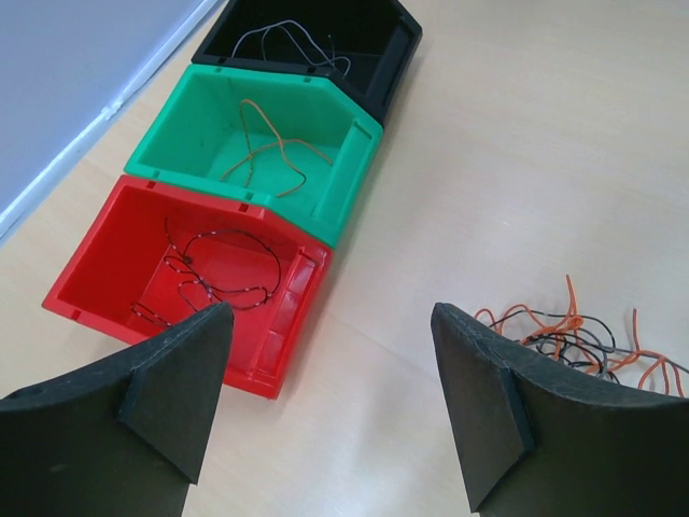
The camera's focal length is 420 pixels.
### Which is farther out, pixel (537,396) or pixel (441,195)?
pixel (441,195)

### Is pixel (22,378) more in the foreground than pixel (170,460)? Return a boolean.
False

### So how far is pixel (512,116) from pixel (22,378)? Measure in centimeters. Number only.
50

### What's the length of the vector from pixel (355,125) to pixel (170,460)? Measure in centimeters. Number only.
30

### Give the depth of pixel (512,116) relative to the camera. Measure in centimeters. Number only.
38

